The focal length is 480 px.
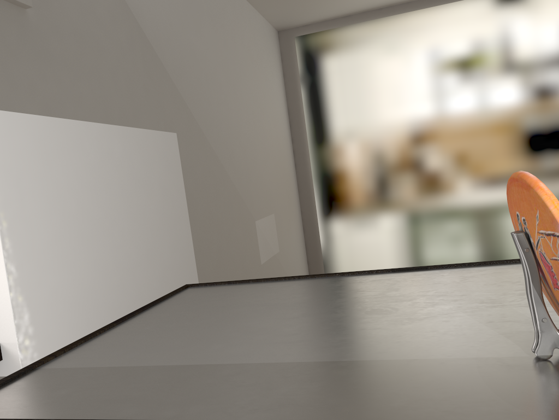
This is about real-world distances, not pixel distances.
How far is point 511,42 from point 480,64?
0.93 feet

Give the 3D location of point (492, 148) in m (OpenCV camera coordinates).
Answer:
(1.79, -0.52, 4.07)

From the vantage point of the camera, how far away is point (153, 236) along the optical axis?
6.59ft

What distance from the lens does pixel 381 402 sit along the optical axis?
45cm

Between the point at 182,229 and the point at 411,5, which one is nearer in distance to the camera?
the point at 182,229

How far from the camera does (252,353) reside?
63cm

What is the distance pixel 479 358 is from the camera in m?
0.52

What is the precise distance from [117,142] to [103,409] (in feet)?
4.84

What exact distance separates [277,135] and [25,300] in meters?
2.93

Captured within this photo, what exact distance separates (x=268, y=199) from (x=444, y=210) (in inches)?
63.8

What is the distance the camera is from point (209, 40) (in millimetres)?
2857

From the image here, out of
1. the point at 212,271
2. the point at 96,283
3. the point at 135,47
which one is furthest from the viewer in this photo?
the point at 212,271

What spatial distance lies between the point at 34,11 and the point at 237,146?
1.70m

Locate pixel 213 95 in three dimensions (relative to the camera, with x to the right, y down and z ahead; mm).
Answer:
(-383, -663, 2818)

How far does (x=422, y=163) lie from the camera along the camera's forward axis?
13.9ft

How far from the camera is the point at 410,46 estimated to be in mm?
4173

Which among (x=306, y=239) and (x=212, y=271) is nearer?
(x=212, y=271)

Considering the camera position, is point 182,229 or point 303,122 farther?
point 303,122

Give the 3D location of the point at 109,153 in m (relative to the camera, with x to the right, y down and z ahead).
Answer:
(-0.63, -0.21, 1.78)

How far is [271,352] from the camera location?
620mm

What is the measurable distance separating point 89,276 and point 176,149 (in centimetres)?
87

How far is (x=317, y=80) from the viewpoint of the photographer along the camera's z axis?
4410mm

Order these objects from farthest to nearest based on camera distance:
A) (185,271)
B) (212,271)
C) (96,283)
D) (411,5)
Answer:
(411,5)
(212,271)
(185,271)
(96,283)
